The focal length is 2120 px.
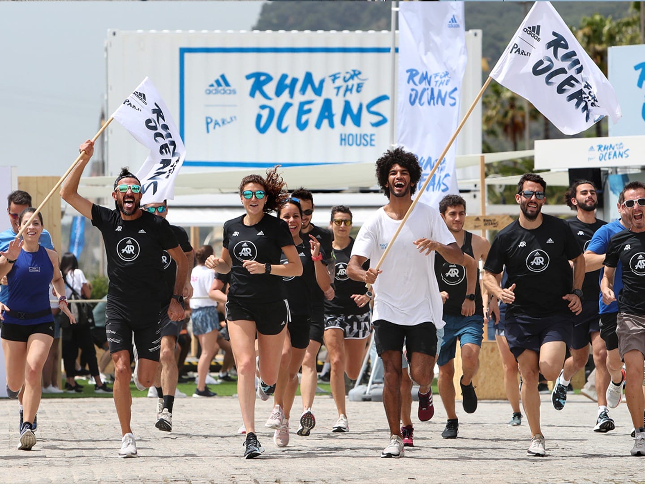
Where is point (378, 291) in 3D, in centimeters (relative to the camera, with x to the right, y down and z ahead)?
(42, 37, 1583)

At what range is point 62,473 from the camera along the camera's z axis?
1384cm

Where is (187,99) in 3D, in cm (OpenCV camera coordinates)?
(-256, -269, 4006)

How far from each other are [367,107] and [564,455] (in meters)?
25.6

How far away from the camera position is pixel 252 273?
1559cm

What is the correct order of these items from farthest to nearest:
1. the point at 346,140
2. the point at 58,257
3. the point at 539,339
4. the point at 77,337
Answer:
the point at 346,140, the point at 77,337, the point at 58,257, the point at 539,339

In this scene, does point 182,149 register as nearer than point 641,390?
No

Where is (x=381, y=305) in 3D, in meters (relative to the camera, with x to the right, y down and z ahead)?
(0.44, 0.47, 15.69)

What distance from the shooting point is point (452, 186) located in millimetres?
28109

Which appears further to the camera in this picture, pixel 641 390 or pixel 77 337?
pixel 77 337

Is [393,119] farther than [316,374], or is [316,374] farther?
[393,119]

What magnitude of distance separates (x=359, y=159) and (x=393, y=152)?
24.6 m

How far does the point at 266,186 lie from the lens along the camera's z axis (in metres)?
16.3

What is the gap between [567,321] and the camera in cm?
1598

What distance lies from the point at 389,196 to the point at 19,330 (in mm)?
3494

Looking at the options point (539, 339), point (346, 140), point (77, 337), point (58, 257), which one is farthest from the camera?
point (346, 140)

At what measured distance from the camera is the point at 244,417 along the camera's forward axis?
15305 millimetres

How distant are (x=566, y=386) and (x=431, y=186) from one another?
861cm

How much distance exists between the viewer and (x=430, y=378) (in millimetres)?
16062

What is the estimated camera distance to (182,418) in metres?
22.8

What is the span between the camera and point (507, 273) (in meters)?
16.4

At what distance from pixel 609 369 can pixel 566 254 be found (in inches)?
122

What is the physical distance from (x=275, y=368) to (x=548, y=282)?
2190mm
